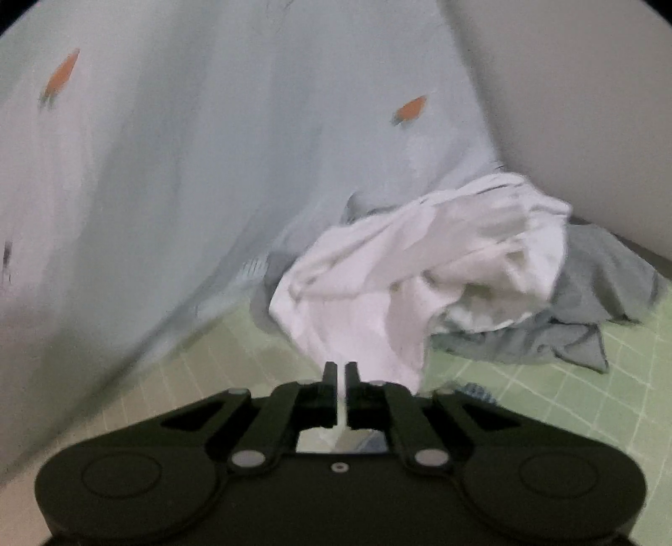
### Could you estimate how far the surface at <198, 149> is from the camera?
28.7 centimetres

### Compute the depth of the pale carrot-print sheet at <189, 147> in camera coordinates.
28.0 centimetres

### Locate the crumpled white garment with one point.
<412, 273>

